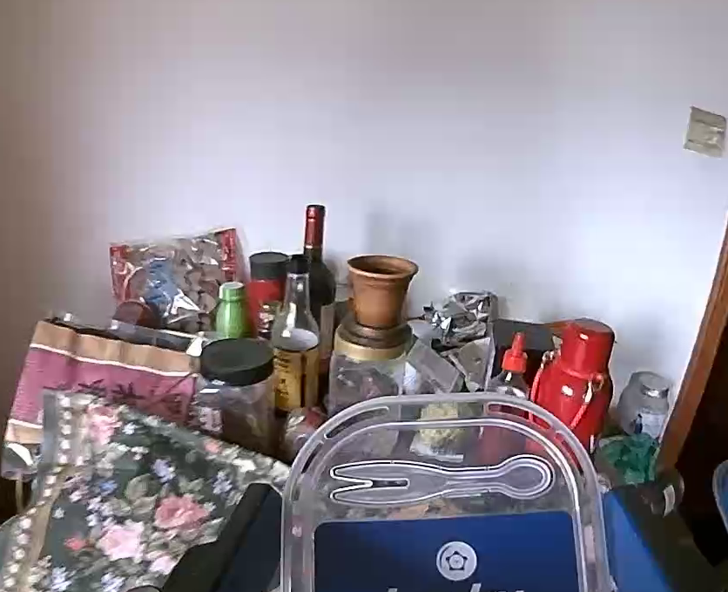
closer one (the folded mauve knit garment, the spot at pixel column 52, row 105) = No folded mauve knit garment in this image.
distance from camera to the clay pot (centimetres) = 62.6
floral cloth (x, y) = column 110, row 527
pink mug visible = False.
